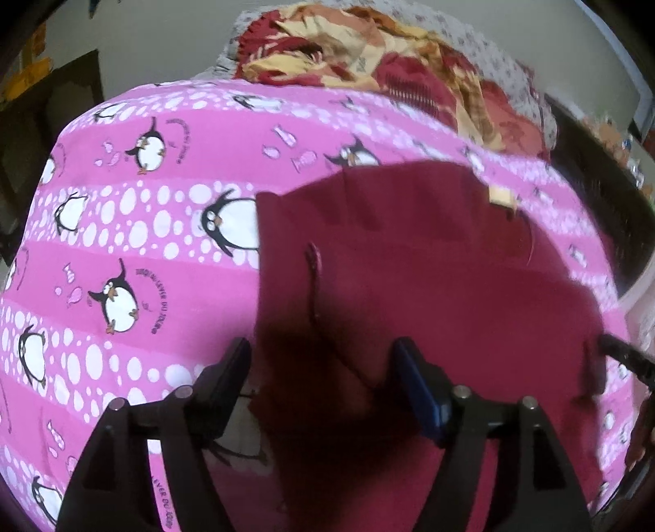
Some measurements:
Looking at this photo, what's the depth of the bed at x=143, y=254? In meters, please. No need to be exact.
=> 0.16 meters
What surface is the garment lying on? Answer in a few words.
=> A bed with a penguin-print sheet
Estimate how far from the lens point x=214, y=114 is. In meters, please. No need to be exact.
=> 0.17 meters
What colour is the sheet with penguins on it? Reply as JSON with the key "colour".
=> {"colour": "pink"}
How far is the shirt at x=430, y=287 to the bed at x=143, y=254? In meters, please. No need to be exact.
=> 0.21 meters
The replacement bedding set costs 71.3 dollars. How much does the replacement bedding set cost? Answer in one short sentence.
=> The replacement bedding set costs 71.3 dollars.
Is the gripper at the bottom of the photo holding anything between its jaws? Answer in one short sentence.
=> No, the gripper's jaws look open and aren't holding anything.
